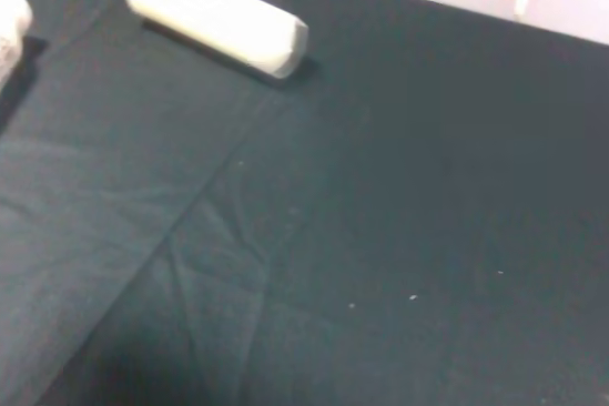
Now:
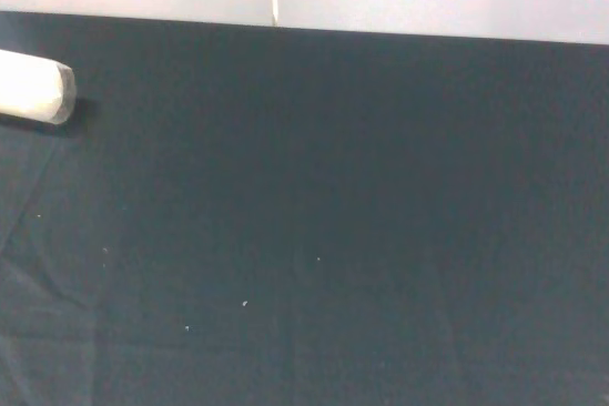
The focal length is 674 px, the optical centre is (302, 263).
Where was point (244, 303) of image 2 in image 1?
[411, 297]
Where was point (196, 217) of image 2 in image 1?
[386, 200]
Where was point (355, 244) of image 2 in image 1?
[544, 267]
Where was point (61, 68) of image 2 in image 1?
[298, 24]
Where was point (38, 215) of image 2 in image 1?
[240, 162]
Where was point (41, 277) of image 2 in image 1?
[230, 221]
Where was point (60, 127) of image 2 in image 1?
[280, 81]
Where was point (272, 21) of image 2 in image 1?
[514, 16]
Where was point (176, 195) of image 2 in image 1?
[372, 173]
